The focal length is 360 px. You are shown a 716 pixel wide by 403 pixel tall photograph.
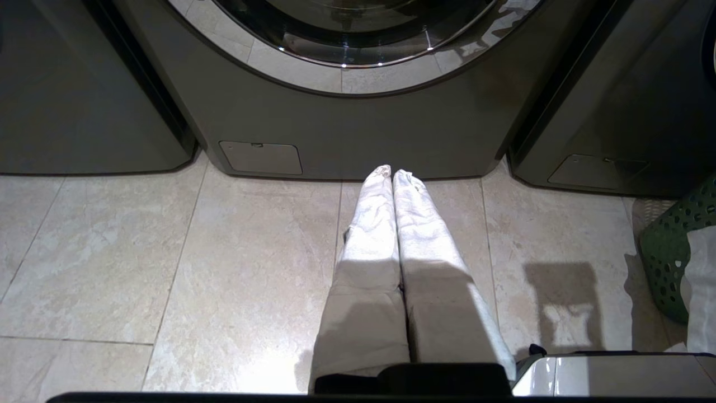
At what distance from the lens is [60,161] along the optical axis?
81.1 centimetres

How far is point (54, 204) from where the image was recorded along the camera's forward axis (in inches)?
33.24

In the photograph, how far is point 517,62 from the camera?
0.563 m

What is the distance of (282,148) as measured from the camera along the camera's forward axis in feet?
2.464

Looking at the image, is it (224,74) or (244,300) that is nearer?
(224,74)

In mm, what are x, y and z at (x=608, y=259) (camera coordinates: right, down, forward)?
(540, 116, 784)

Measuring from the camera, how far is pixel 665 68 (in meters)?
0.539

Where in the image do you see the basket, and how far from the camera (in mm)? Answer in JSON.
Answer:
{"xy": [671, 252], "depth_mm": 692}

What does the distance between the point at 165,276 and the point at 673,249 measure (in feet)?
3.326

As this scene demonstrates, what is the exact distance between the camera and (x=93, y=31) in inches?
21.66

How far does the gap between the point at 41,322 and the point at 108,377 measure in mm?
195

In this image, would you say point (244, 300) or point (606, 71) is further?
point (244, 300)

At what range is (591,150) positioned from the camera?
0.721 metres

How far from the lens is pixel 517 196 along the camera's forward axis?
0.859 m

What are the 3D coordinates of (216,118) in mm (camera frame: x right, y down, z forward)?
(-264, -162, 679)

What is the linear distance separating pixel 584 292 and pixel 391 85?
581mm

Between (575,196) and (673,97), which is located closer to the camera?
(673,97)

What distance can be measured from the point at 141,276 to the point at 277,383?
1.219 ft
